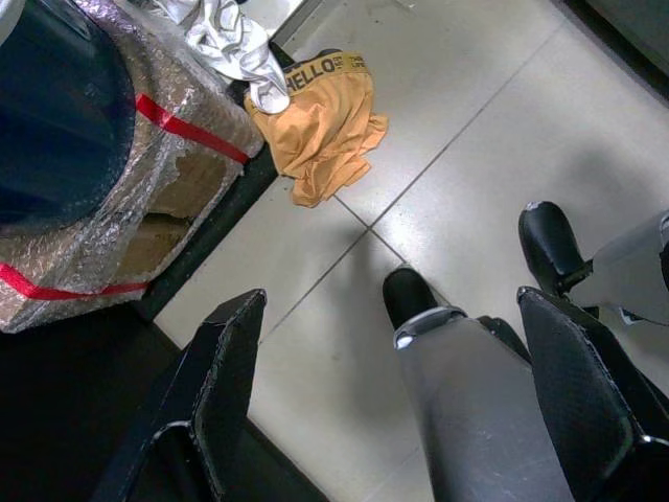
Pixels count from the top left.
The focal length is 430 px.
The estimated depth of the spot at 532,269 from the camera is 0.606 m.
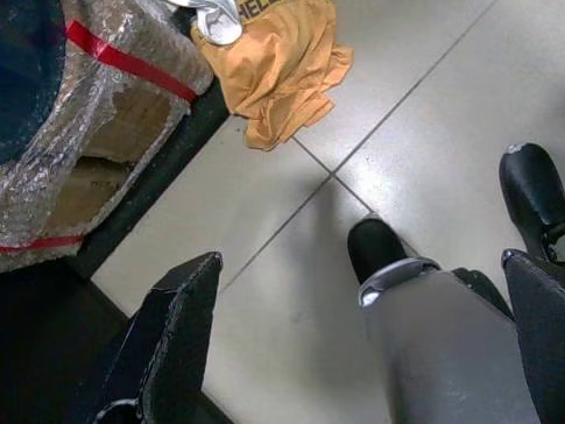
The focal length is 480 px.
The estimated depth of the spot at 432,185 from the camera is 0.614 m.
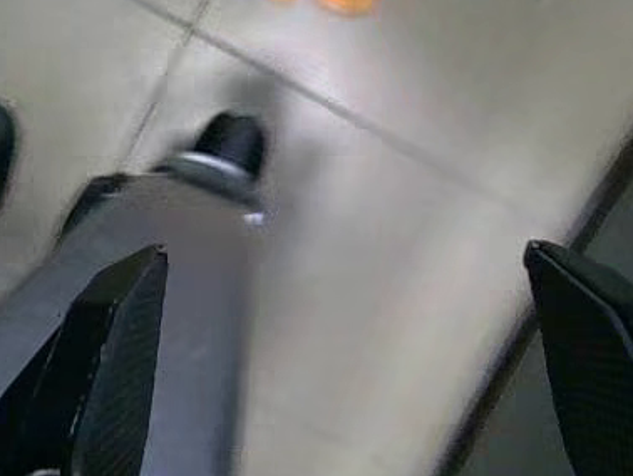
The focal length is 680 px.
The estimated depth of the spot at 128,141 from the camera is 0.614 m.
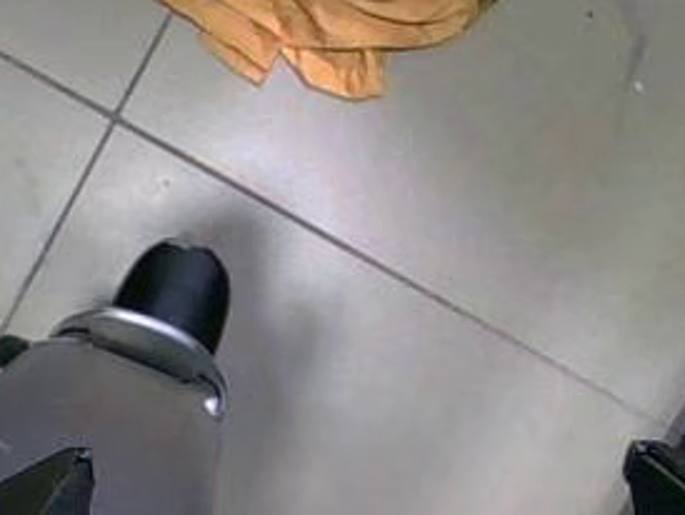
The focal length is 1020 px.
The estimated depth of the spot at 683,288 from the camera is 0.669 m.
